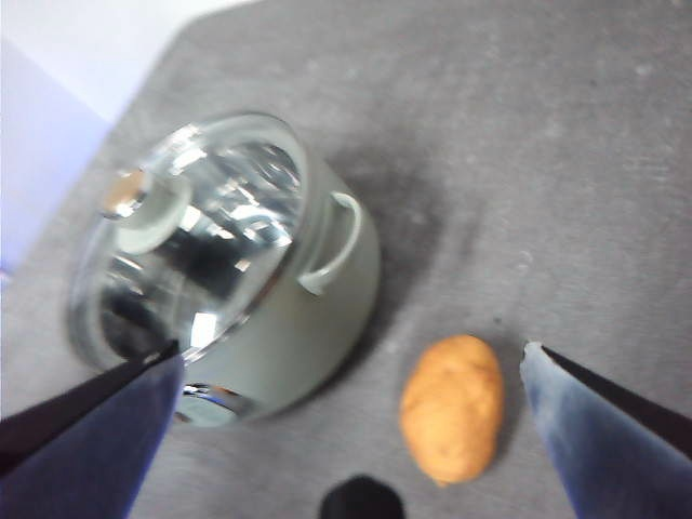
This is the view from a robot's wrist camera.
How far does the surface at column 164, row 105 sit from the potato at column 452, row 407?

73.6 cm

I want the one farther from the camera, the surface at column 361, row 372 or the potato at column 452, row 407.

the surface at column 361, row 372

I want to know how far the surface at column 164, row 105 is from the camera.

82.8 cm

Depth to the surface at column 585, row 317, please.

34.6 cm

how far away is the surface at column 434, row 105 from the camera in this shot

52.0 cm

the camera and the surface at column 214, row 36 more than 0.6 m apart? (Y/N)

Y

